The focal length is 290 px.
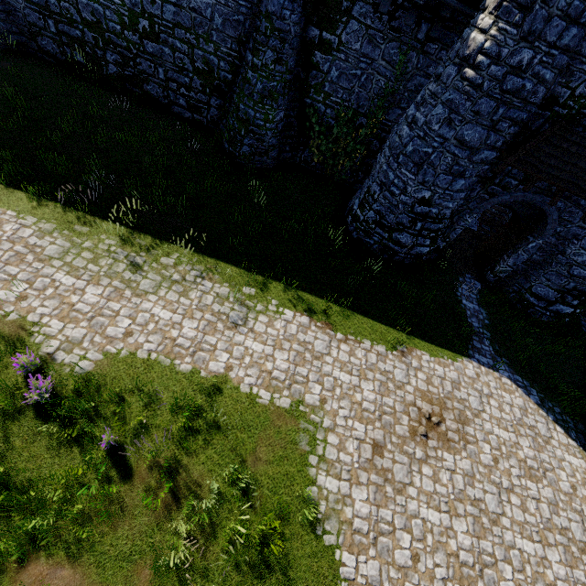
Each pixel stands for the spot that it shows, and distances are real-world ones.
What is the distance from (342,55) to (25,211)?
12.5 m

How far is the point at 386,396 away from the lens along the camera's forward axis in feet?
29.0

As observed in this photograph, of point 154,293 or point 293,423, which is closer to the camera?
point 293,423

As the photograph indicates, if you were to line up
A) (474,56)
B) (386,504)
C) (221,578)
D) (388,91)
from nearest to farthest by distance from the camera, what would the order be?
(221,578) < (386,504) < (474,56) < (388,91)

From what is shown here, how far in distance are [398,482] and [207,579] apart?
4.82 meters

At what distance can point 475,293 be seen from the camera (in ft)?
44.6

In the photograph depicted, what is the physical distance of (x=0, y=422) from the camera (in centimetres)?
596

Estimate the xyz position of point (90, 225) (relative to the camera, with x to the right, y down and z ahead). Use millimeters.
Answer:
(-6484, -2152, 9367)

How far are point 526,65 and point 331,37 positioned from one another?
22.6ft

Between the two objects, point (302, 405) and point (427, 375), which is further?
point (427, 375)

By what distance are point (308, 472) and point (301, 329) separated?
3913 mm

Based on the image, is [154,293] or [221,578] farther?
[154,293]

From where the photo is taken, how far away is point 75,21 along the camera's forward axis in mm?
12727

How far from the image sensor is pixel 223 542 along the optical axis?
586 centimetres

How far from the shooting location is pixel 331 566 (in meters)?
6.21

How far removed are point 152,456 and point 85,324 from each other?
377 cm

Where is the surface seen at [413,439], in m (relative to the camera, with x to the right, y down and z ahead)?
(3.42, 4.17, 8.31)

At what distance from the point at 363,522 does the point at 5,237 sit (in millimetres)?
12065

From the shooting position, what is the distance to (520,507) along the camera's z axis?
8117mm

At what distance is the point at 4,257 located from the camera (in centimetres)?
795

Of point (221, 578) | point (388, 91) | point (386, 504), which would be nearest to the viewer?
point (221, 578)

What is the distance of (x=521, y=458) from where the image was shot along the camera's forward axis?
9008mm

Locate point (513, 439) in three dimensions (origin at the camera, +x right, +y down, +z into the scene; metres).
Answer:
(7.01, 4.65, 9.33)
